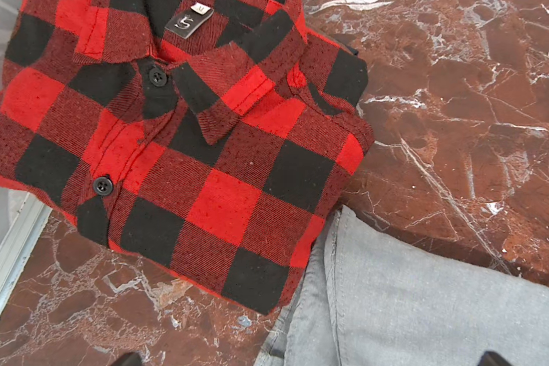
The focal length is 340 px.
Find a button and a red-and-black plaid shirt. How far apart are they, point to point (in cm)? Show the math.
Button: pixel (104, 184), depth ≈ 22.5 cm
Red-and-black plaid shirt: pixel (194, 147), depth ≈ 23.5 cm
Difference in the image plane ≈ 6.2 cm
Depth difference = 23.5 - 22.5 = 1.0 cm
Distance = √(difference in the image plane² + depth difference²) = √(6.2² + 1.0²) = 6.3 cm
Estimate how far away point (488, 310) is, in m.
0.245
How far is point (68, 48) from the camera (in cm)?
25.2
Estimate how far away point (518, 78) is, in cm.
31.1
